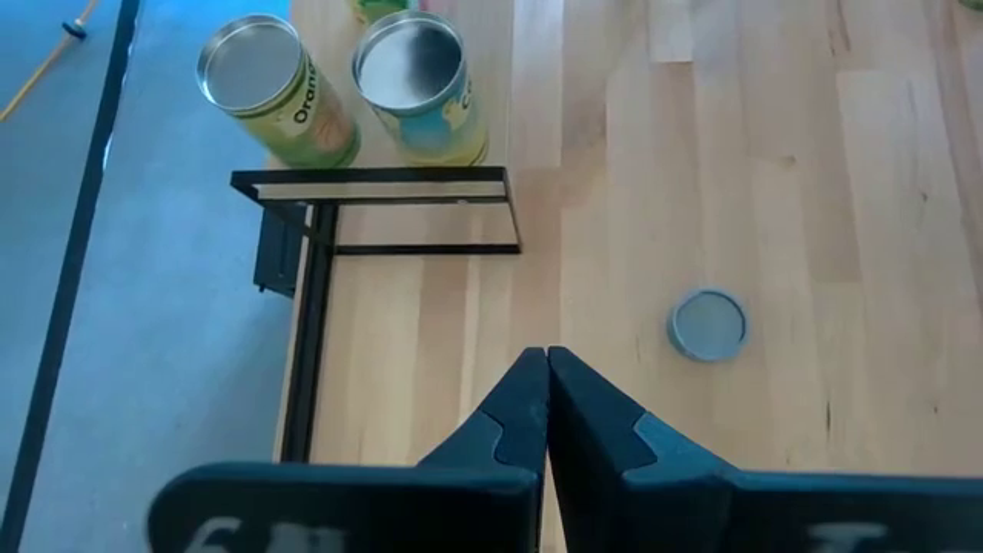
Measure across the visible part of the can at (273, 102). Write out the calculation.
Real size ≈ 5.8 cm
Edge pixels: (243, 123), (320, 72)
Size in the image = sqrt((320 - 243)^2 + (123 - 72)^2) = 92 px
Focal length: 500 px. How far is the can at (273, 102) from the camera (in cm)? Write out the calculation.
Distance from the camera = focal length * real size / size in the image = 500 * 5.8 / 92 = 31.5 cm
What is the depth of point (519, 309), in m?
0.495
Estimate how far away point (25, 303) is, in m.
1.537
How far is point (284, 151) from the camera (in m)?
0.341
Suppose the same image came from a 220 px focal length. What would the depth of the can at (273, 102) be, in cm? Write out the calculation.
Distance from the camera = focal length * real size / size in the image = 220 * 5.8 / 92 = 13.9 cm
